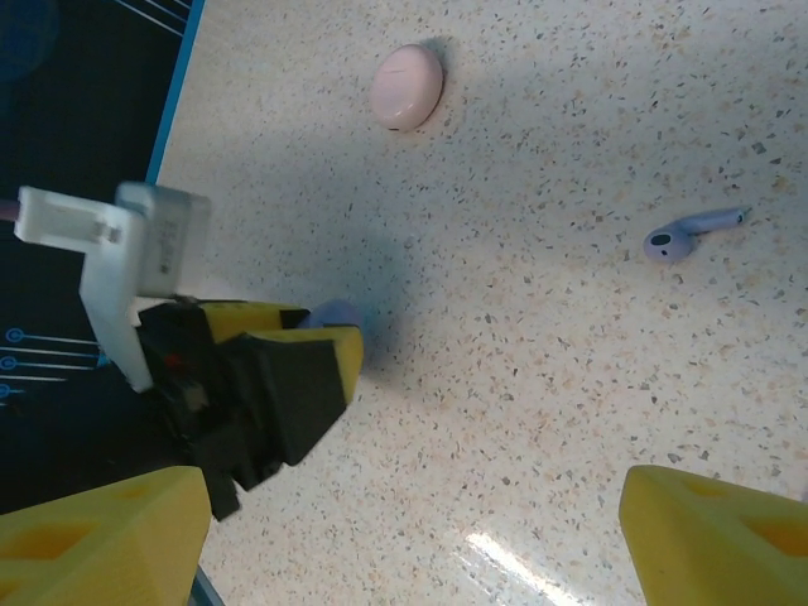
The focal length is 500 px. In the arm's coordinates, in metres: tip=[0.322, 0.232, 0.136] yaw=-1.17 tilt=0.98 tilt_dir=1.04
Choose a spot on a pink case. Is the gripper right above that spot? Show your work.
Pink case: pixel (407, 86)
Going straight down, the gripper lands at: (637, 465)
Offset right in the image ≈ -0.090 m
Offset up in the image ≈ 0.203 m
Image right, in the arm's axes = (cos(yaw), sin(yaw)) = (cos(-1.17), sin(-1.17)) = (0.390, -0.921)
Image up, in the arm's axes = (-sin(yaw), cos(yaw)) = (0.921, 0.390)
Move = offset right × image right + offset up × image up = -0.090 × (0.390, -0.921) + 0.203 × (0.921, 0.390) = (0.152, 0.162) m
New position = tip + move = (0.322, 0.232) + (0.152, 0.162) = (0.474, 0.394) m
Distance to move = √(0.152² + 0.162²) = 0.222 m
Lined up (within 0.02 m)? 0.222 ≥ 0.02, so no
